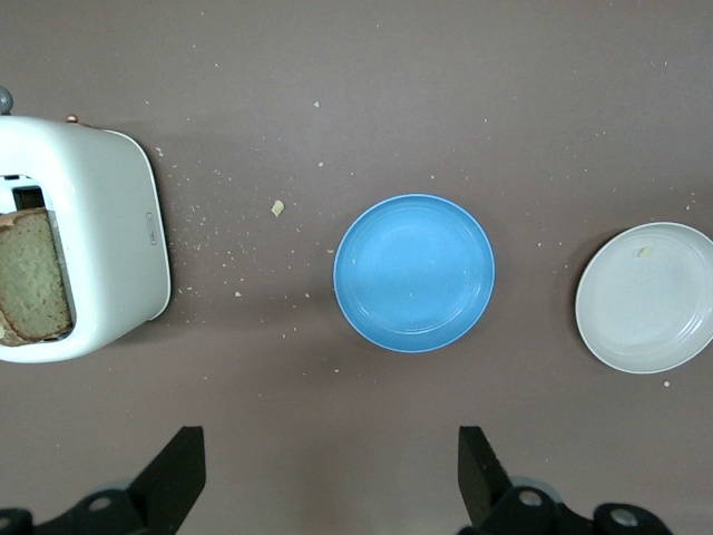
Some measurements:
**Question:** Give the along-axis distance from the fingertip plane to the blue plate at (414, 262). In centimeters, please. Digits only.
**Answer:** 38.9

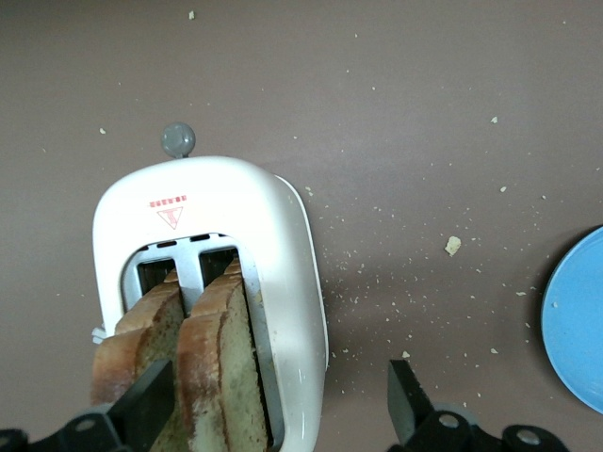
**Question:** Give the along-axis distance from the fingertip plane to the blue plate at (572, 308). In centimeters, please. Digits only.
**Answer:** 19.2

